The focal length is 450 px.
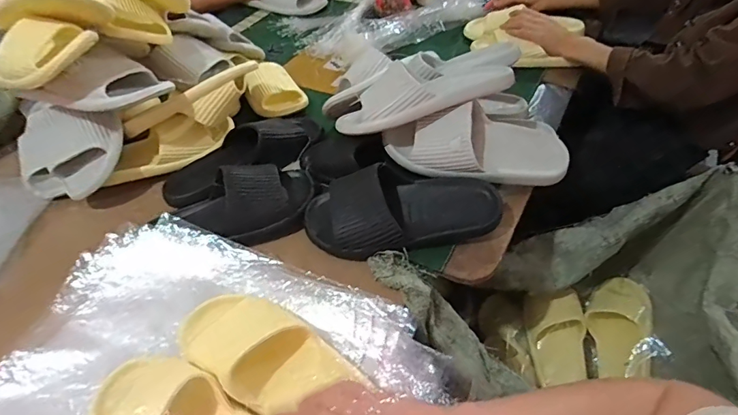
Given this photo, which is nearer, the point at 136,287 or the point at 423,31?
the point at 136,287

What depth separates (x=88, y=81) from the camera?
713mm

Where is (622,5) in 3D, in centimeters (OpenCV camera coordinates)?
(58.2, -46.3, 98.7)

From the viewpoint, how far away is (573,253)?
0.78 meters

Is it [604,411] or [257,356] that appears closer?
[604,411]

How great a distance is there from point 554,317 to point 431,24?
0.71 metres

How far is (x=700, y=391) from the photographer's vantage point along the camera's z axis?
361mm

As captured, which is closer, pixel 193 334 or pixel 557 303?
pixel 193 334

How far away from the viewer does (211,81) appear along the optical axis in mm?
734

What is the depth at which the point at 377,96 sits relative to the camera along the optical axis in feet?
2.25

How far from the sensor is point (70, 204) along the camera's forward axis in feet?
2.50

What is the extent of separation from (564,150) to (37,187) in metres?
0.85

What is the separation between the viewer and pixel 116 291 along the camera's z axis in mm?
587

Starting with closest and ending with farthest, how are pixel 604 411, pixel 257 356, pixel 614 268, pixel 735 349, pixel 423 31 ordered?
pixel 604 411 < pixel 257 356 < pixel 735 349 < pixel 614 268 < pixel 423 31

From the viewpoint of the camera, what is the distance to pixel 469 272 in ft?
1.97

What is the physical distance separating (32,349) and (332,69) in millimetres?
729

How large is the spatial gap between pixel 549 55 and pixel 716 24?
0.940ft

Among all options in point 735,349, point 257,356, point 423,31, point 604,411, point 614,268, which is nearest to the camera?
point 604,411

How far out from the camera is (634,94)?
0.79 meters

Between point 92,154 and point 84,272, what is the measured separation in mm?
230

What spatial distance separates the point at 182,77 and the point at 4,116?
14.16 inches

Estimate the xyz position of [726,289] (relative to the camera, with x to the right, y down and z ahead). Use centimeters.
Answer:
(51.9, 11.9, 61.0)

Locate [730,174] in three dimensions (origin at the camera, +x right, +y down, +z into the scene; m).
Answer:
(0.544, -0.050, 0.635)
